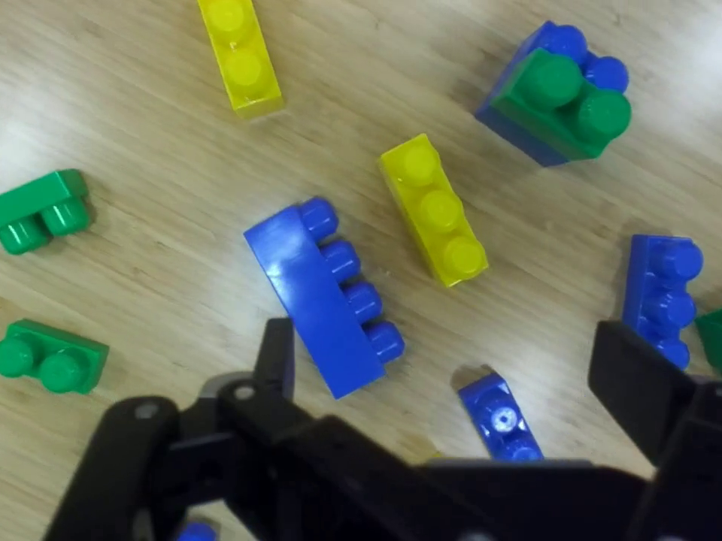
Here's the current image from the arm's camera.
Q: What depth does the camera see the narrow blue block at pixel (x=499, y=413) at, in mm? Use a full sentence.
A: In camera coordinates, the narrow blue block at pixel (x=499, y=413) has a depth of 365 mm.
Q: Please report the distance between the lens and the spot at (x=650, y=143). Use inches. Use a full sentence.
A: Along the camera's viewing axis, the spot at (x=650, y=143) is 15.4 in out.
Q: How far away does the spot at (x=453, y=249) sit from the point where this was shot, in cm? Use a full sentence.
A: Relative to the camera, the spot at (x=453, y=249) sits at a depth of 33.2 cm.
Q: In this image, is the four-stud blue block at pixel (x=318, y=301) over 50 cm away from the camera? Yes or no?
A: no
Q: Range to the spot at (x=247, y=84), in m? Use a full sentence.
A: The z-distance from the camera to the spot at (x=247, y=84) is 0.315 m.
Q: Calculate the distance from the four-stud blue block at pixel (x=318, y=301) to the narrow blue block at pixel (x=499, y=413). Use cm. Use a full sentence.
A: Between the four-stud blue block at pixel (x=318, y=301) and the narrow blue block at pixel (x=499, y=413), the distance is 14.0 cm.
